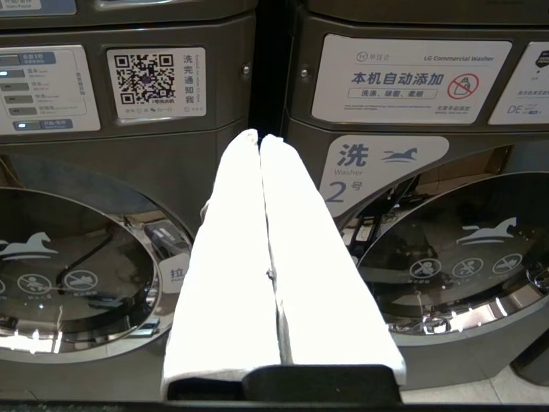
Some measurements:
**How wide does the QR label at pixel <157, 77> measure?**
Roughly 10.0 centimetres.

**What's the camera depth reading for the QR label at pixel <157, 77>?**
Roughly 47.2 centimetres.

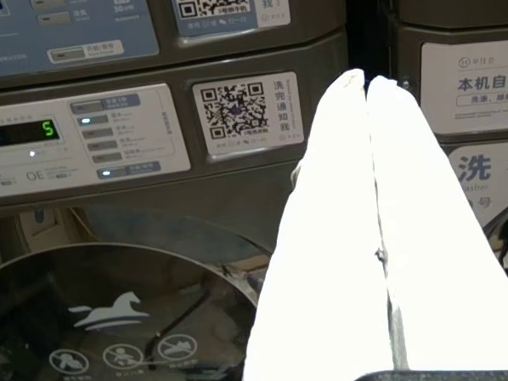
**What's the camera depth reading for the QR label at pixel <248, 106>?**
Roughly 56.0 centimetres.

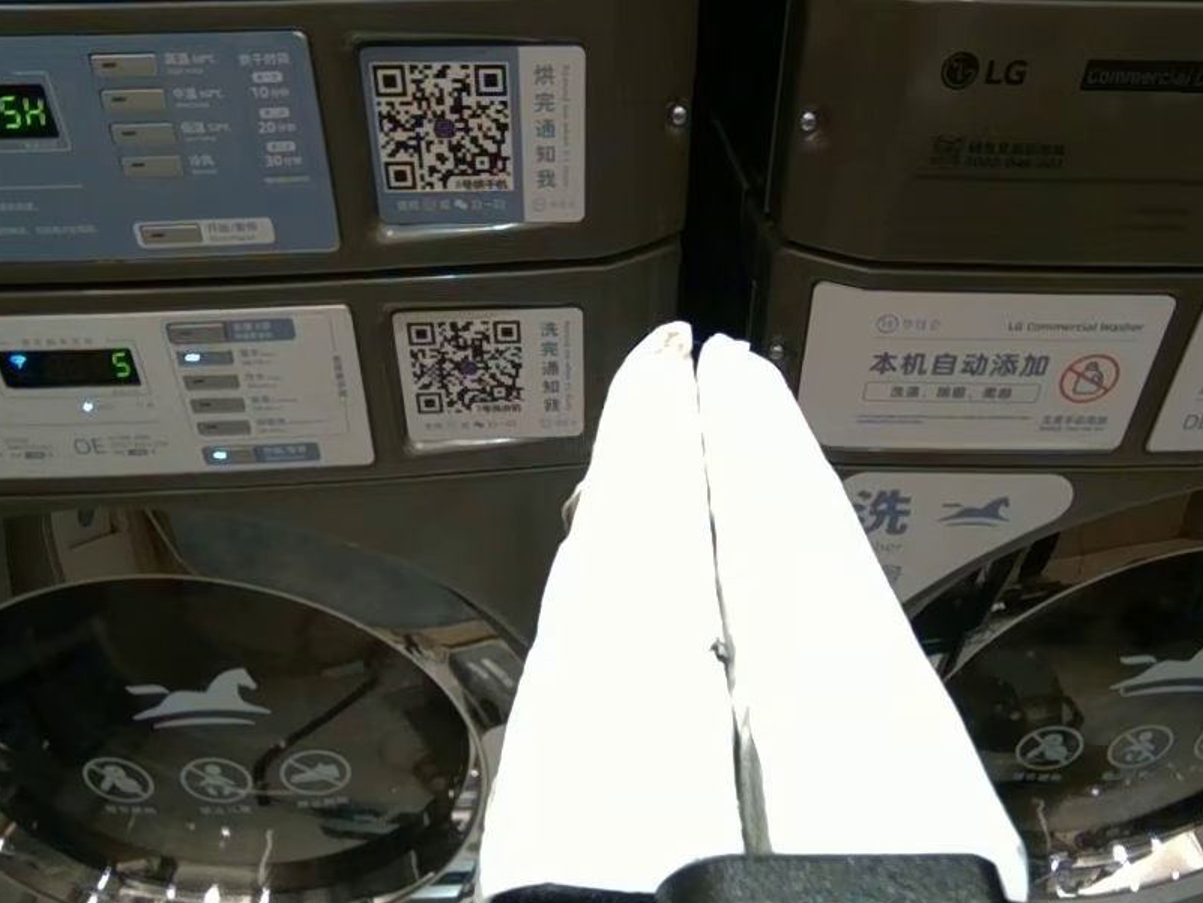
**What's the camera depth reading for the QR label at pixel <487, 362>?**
Roughly 54.6 centimetres.

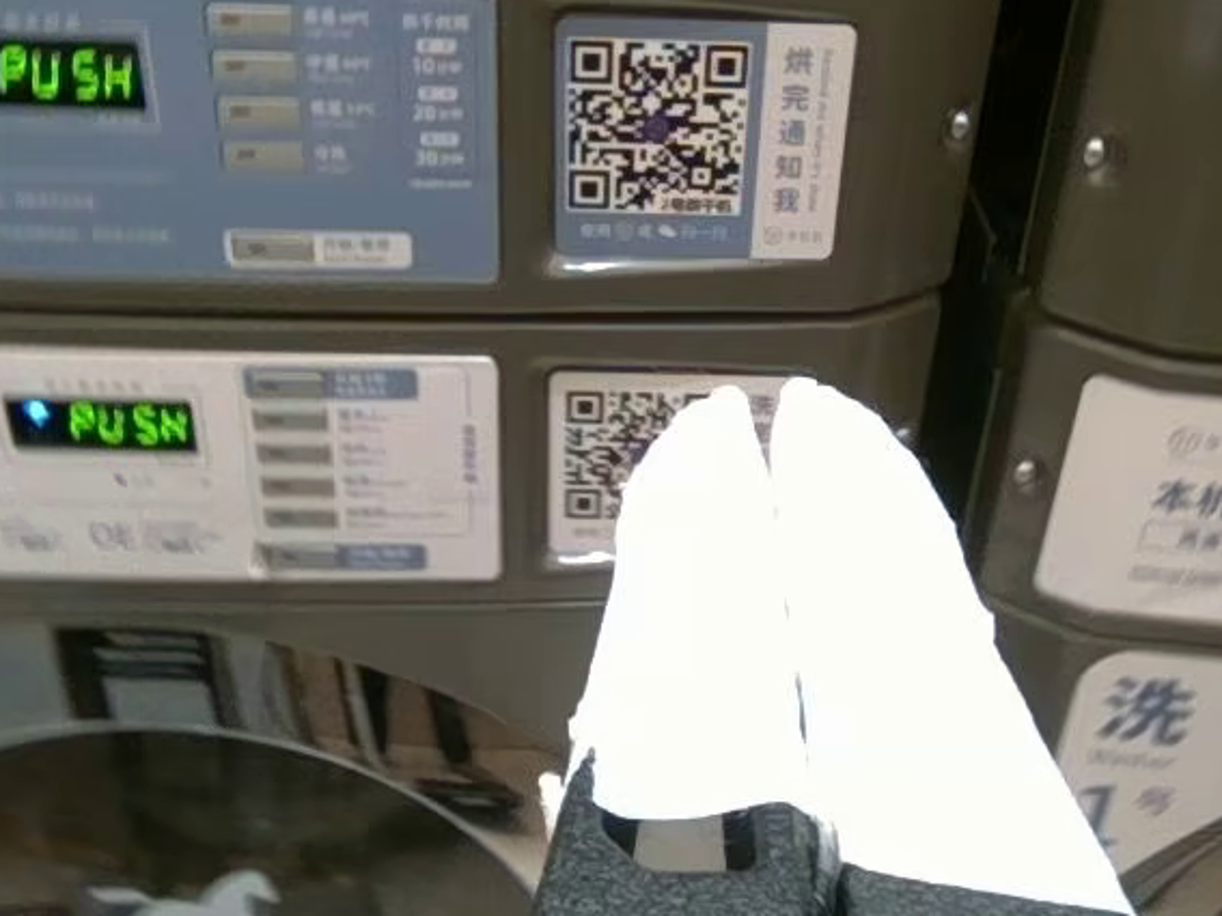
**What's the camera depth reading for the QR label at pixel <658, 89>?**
Roughly 47.8 centimetres.

